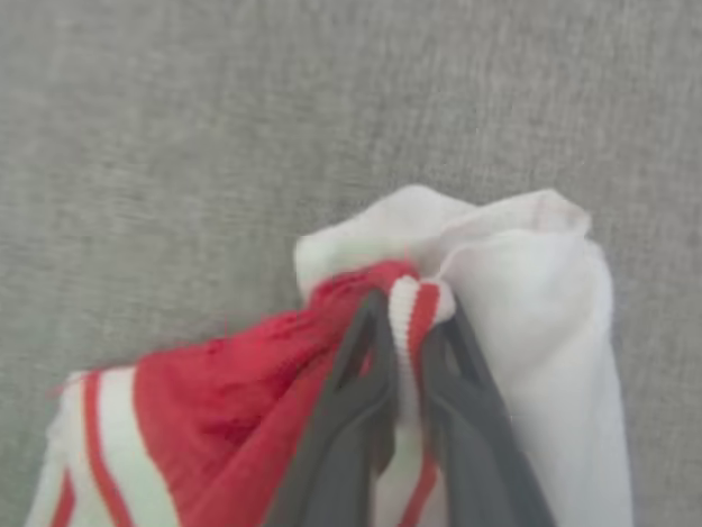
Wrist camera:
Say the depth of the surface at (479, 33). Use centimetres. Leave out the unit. 10.8
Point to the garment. (541, 325)
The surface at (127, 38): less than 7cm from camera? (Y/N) N
